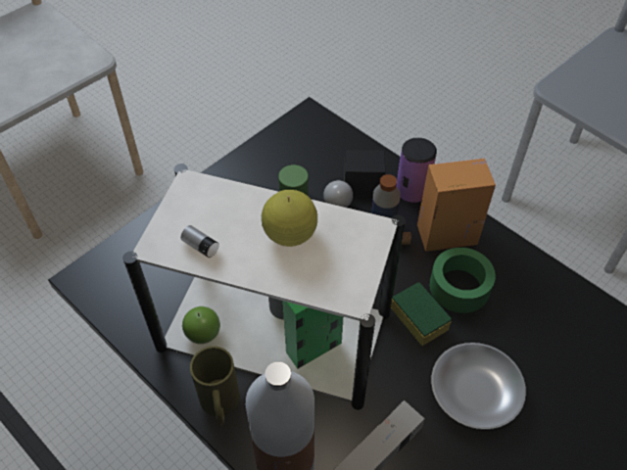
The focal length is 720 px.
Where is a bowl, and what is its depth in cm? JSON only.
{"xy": [478, 386], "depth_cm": 117.5}
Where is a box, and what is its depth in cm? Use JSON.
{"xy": [455, 204], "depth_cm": 124.3}
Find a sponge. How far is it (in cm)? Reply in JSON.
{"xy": [420, 313], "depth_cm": 122.0}
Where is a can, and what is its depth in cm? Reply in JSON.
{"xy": [414, 167], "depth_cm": 133.4}
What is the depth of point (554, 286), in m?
1.298
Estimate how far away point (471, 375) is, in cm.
118.7
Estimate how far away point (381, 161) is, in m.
1.407
